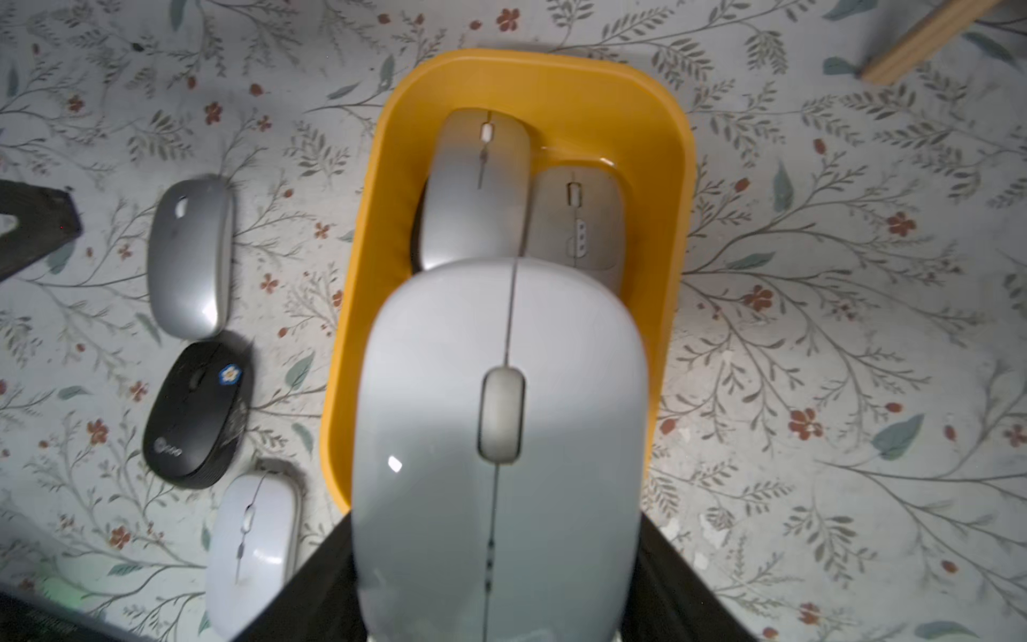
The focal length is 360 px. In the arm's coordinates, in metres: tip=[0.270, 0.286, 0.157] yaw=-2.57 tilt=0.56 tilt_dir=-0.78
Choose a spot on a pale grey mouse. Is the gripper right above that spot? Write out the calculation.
Pale grey mouse: at (578, 222)
Spot straight below the gripper: (500, 520)
Offset right in the image ≈ 0.029 m
Offset up in the image ≈ 0.108 m
Image right, in the arm's axes = (cos(yaw), sin(yaw)) = (cos(-2.57), sin(-2.57)) = (-0.841, -0.541)
Image up, in the arm's axes = (-sin(yaw), cos(yaw)) = (0.541, -0.841)
Move = offset right · image right + offset up · image up = 0.029 · (-0.841, -0.541) + 0.108 · (0.541, -0.841) = (0.034, -0.107) m
New position = tip + move = (0.270, 0.286) + (0.034, -0.107) = (0.304, 0.179) m
Distance to move = √(0.034² + (-0.107)²) = 0.112 m
Lined up (within 0.02 m)? 0.112 ≥ 0.02, so no
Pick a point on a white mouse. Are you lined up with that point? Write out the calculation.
White mouse: at (500, 444)
Spot straight below the gripper: (500, 520)
Offset right in the image ≈ 0.004 m
Offset up in the image ≈ 0.026 m
Image right, in the arm's axes = (cos(yaw), sin(yaw)) = (cos(-2.57), sin(-2.57)) = (-0.841, -0.541)
Image up, in the arm's axes = (-sin(yaw), cos(yaw)) = (0.541, -0.841)
Move = offset right · image right + offset up · image up = 0.004 · (-0.841, -0.541) + 0.026 · (0.541, -0.841) = (0.011, -0.024) m
New position = tip + move = (0.270, 0.286) + (0.011, -0.024) = (0.281, 0.262) m
Distance to move = √(0.011² + (-0.024)²) = 0.026 m
Lined up (within 0.02 m)? 0.026 ≥ 0.02, so no
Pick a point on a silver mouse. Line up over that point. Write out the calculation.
Silver mouse: at (472, 189)
Spot straight below the gripper: (500, 520)
Offset right in the image ≈ -0.029 m
Offset up in the image ≈ 0.123 m
Image right, in the arm's axes = (cos(yaw), sin(yaw)) = (cos(-2.57), sin(-2.57)) = (-0.841, -0.541)
Image up, in the arm's axes = (-sin(yaw), cos(yaw)) = (0.541, -0.841)
Move = offset right · image right + offset up · image up = -0.029 · (-0.841, -0.541) + 0.123 · (0.541, -0.841) = (0.091, -0.088) m
New position = tip + move = (0.270, 0.286) + (0.091, -0.088) = (0.361, 0.198) m
Distance to move = √(0.091² + (-0.088)²) = 0.127 m
Already lined up (within 0.02 m)? 0.127 ≥ 0.02, so no
